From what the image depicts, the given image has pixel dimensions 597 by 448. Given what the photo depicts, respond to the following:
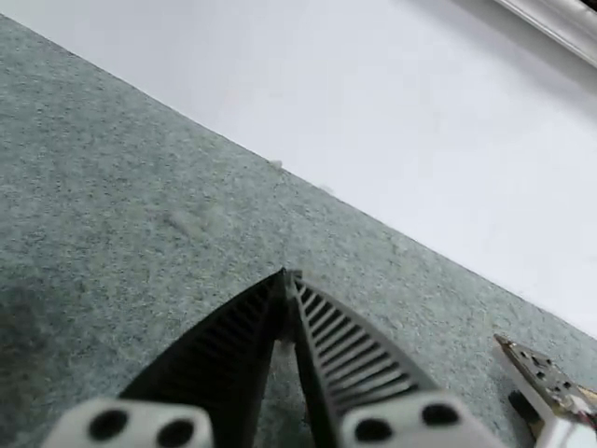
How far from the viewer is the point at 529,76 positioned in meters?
0.394

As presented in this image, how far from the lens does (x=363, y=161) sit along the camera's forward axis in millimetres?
455

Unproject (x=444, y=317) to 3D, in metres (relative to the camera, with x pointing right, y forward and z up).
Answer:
(0.138, 0.399, -0.087)

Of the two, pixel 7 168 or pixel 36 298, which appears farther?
pixel 7 168

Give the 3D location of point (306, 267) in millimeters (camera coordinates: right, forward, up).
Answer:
(7, 353, -35)

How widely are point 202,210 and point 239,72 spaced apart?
163 mm

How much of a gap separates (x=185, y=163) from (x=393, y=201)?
23.2cm

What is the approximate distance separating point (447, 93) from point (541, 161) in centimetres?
12.4

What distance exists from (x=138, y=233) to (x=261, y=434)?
15.3 centimetres

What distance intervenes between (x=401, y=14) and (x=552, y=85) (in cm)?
15.8

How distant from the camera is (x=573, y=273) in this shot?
49.5 centimetres

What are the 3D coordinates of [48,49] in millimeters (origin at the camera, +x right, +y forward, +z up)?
(-246, 415, 174)

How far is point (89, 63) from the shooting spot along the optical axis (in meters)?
0.431

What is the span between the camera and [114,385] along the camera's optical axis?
0.206 meters

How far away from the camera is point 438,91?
0.411 metres

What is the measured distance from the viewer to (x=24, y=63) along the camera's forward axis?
0.376 metres

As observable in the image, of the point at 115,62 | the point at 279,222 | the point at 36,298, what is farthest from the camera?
the point at 115,62

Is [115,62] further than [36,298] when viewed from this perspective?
Yes

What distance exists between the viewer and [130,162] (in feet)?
1.128

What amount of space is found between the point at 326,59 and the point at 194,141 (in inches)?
5.97

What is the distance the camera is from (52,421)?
7.17 inches

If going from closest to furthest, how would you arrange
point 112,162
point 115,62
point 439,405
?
1. point 439,405
2. point 112,162
3. point 115,62
